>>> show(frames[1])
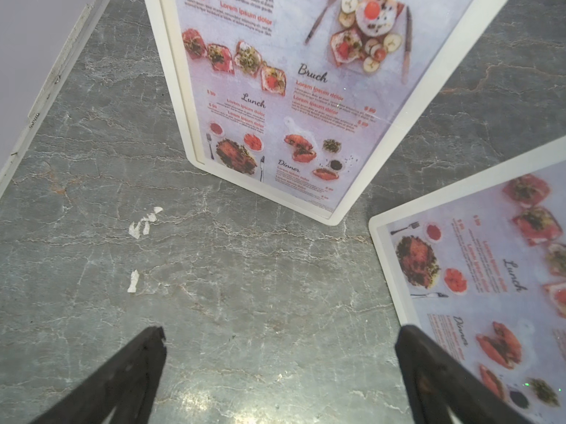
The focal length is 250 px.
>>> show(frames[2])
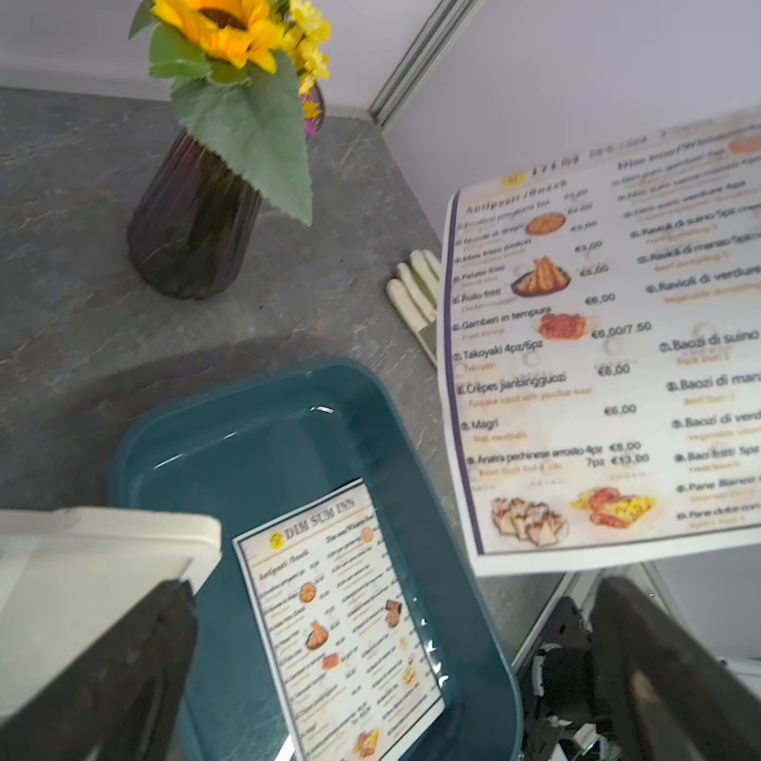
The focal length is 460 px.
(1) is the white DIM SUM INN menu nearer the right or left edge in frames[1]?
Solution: right
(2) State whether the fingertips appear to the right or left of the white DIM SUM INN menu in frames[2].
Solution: left
